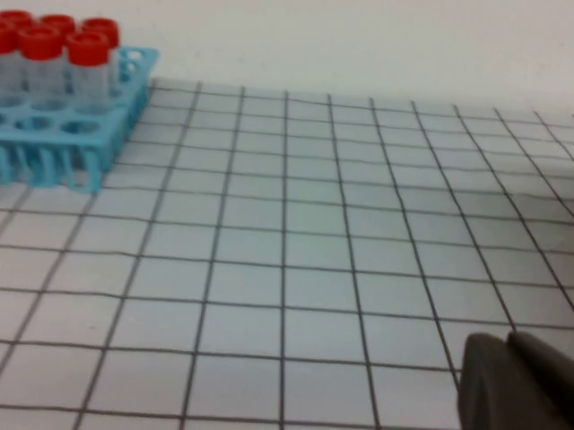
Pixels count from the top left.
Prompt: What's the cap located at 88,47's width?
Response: 1.0 inches

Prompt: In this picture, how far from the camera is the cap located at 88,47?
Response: 14.8 inches

